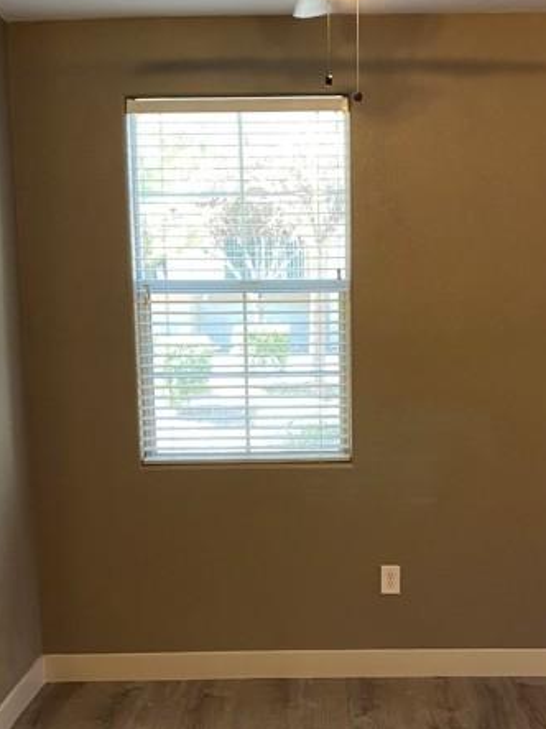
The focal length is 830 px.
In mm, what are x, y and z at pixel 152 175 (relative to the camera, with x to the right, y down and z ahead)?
(-472, -742, 3379)

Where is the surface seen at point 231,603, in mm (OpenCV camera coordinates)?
(-174, 998, 3422)

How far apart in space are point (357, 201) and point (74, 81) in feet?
3.91

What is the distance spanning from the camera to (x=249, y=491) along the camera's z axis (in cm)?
339

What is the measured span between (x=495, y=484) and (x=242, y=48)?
1.99m

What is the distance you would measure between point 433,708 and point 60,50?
115 inches

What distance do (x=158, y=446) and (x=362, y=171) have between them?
1.38 metres

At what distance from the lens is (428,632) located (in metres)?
3.37

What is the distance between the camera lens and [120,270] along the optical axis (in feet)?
11.1

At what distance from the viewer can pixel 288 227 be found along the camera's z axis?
3346 millimetres

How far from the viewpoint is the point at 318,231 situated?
10.9 feet

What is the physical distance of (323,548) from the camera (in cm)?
338

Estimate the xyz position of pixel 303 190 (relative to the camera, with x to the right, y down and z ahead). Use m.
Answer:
(0.12, -0.68, 3.33)

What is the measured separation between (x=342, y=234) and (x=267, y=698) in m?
1.87

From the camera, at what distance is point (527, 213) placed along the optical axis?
10.7ft

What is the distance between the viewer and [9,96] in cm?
337

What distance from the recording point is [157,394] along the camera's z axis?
3.43 meters

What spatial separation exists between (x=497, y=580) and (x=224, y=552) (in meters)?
1.14
